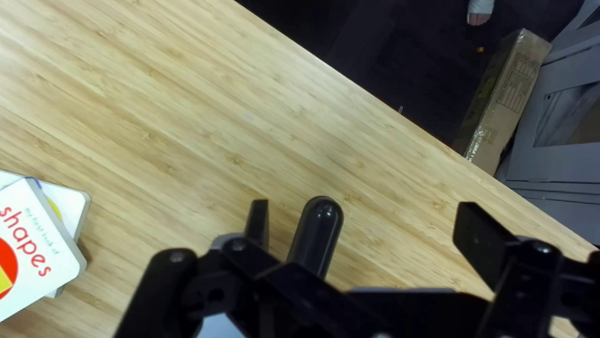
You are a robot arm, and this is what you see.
| pixel (545, 88) range from camera | 129.1 cm |
| closest to lens, pixel (72, 32) or pixel (483, 160) | pixel (72, 32) |
| camera-to-pixel (432, 98) distance | 141.3 cm |
| pixel (566, 147) depth | 114.6 cm |
| pixel (22, 89) depth estimate | 30.1 cm |
| range pixel (22, 89) to pixel (432, 98) | 138.1 cm |
